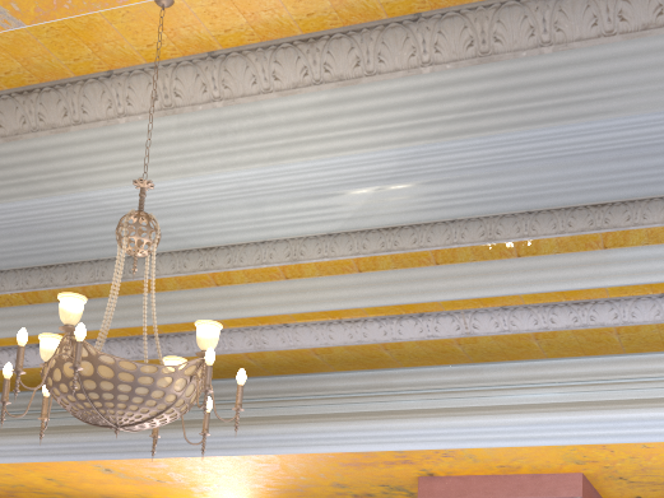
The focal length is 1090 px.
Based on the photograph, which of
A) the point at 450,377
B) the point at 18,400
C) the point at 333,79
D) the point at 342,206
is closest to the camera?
the point at 333,79

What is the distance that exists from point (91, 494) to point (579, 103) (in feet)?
16.1

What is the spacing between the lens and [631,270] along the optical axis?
18.0 ft

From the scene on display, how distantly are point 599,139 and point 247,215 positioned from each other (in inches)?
76.8

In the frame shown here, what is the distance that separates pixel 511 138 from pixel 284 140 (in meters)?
1.15

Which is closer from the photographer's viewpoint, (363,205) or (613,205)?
(613,205)

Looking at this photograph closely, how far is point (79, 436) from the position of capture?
7040 mm

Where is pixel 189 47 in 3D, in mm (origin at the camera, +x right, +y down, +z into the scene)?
(-709, -971, 5830)

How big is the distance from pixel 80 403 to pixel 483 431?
2435 millimetres

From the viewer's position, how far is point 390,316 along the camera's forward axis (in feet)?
20.0

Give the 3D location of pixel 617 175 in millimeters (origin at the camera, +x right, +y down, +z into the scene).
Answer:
(1382, -344, 5450)

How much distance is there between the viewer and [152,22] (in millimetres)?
5662

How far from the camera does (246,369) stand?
22.5ft

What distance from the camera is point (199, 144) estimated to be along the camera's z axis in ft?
19.5

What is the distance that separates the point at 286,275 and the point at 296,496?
7.28ft

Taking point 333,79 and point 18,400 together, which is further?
point 18,400

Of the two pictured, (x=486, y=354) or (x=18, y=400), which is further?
(x=18, y=400)

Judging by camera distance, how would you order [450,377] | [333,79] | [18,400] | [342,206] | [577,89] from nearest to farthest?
[577,89], [333,79], [342,206], [450,377], [18,400]

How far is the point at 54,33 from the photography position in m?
5.81

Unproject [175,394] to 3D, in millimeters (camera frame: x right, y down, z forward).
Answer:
(-657, 603, 4566)

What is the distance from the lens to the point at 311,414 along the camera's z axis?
655cm

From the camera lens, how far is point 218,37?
226 inches

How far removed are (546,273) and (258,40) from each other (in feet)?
6.01
